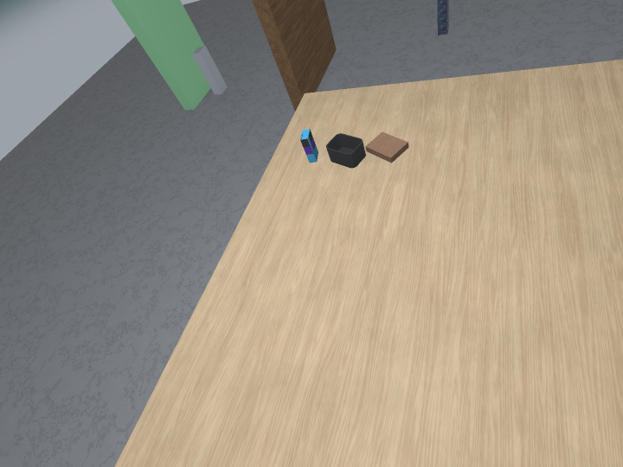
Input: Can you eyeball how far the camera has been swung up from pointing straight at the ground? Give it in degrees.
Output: 41°
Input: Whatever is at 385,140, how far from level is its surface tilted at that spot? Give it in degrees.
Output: 0°
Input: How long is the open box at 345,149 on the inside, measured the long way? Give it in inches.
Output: 3 in
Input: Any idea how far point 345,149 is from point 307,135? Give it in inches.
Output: 4 in
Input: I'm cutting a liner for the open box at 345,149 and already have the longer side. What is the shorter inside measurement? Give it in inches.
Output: 2 in
